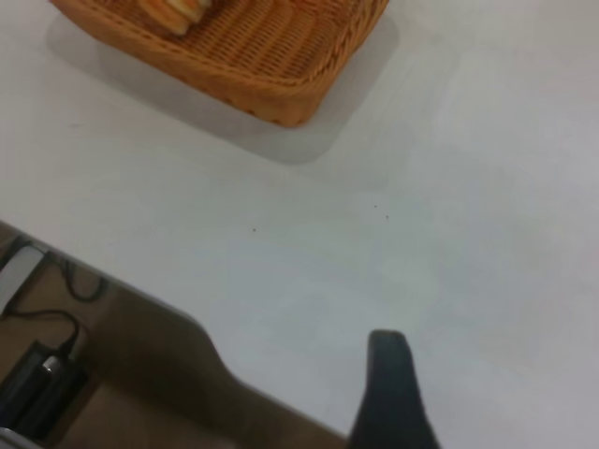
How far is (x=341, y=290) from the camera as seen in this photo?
44.2cm

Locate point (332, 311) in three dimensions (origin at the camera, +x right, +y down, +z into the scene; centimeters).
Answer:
(2.9, 6.3, 43.4)

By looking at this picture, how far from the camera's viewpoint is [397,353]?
11.2 cm

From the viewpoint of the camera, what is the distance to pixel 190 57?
430 mm

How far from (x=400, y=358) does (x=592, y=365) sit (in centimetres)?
37.7

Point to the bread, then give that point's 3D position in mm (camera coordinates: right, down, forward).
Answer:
[175, 14], at (-106, -192, 514)

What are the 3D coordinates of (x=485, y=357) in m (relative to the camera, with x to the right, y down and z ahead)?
(0.140, 0.095, 0.422)

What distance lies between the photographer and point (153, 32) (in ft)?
1.75

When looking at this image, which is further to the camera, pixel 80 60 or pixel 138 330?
pixel 138 330

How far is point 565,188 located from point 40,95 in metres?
0.47

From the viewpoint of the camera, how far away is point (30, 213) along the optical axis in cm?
46.5

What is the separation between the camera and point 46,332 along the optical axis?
1.30 m

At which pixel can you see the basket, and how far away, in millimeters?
(271,84), 410 millimeters

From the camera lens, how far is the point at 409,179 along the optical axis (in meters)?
0.49

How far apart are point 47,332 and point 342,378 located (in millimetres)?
1073

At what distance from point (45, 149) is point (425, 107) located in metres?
0.34

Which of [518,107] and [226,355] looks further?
[518,107]

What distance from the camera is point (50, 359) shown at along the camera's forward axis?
4.009 feet

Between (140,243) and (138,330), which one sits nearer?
(140,243)
